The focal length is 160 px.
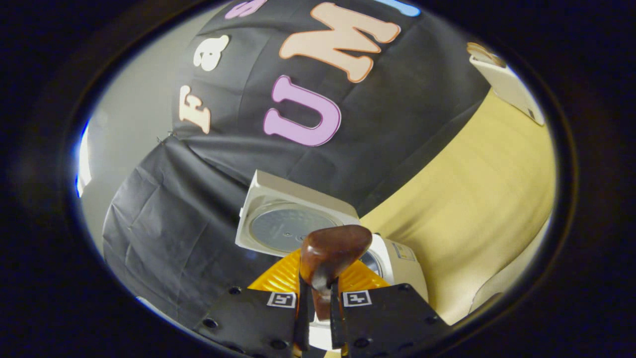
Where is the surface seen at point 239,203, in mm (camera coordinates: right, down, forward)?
(-357, 104, 665)

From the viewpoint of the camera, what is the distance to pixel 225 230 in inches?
22.07

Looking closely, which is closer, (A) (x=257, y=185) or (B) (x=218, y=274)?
(A) (x=257, y=185)

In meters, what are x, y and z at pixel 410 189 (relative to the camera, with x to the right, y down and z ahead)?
(0.293, 0.024, 0.443)

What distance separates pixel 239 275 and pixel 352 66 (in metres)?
0.88

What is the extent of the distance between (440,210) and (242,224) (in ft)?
1.39

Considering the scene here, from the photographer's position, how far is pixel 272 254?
11.61 inches

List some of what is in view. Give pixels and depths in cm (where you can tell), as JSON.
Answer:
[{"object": "white toaster", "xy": [507, 84]}, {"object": "spoon", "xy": [330, 251], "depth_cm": 6.8}, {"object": "table", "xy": [472, 199]}]

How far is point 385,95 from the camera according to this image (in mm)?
383

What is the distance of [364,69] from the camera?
33.3 cm

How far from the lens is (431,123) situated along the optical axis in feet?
1.31

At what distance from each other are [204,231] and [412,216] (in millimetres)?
750

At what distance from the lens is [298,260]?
4.28 inches

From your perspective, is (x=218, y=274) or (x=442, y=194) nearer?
(x=442, y=194)

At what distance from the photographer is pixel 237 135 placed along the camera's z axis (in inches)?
25.19

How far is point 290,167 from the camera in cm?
66.1

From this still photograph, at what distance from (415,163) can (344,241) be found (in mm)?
585

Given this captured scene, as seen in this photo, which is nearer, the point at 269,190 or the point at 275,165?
the point at 269,190
